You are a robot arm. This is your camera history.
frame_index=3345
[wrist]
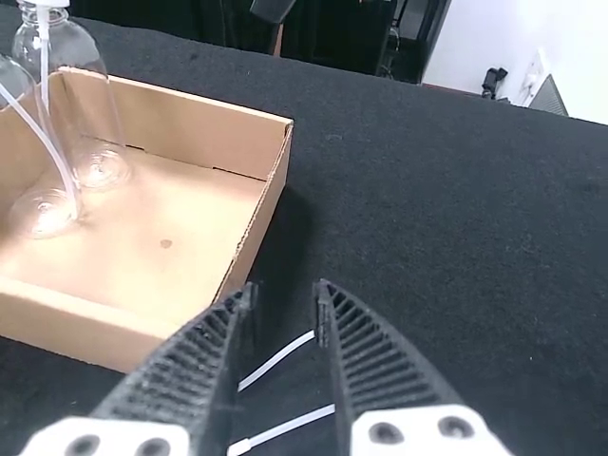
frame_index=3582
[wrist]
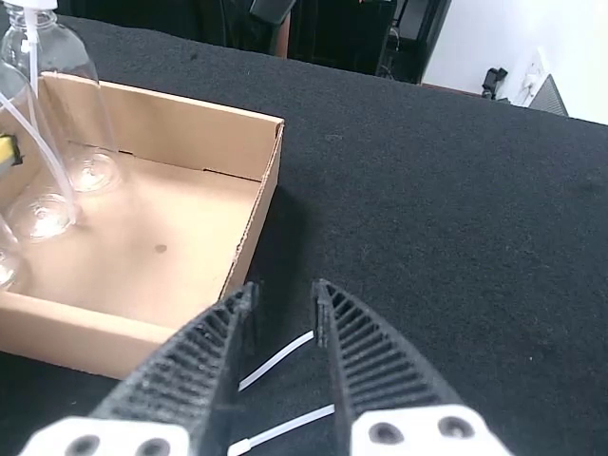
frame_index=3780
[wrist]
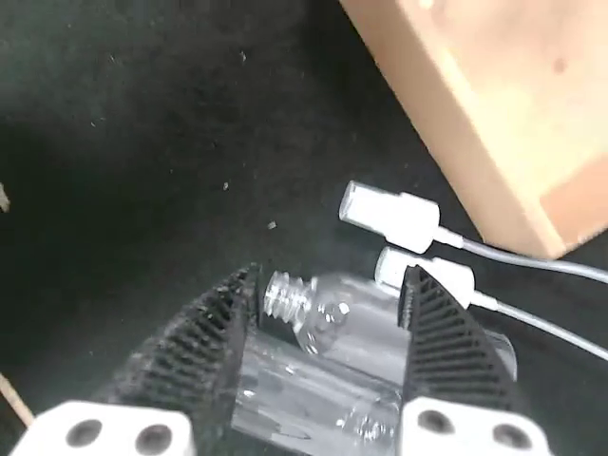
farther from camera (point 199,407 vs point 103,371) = point 103,371
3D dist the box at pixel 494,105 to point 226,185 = 5.1 inches
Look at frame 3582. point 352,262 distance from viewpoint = 12.0 inches
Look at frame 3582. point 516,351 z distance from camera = 10.7 inches
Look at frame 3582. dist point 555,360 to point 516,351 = 1.0 inches
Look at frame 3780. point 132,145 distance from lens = 7.6 inches
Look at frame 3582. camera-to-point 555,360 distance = 10.7 inches
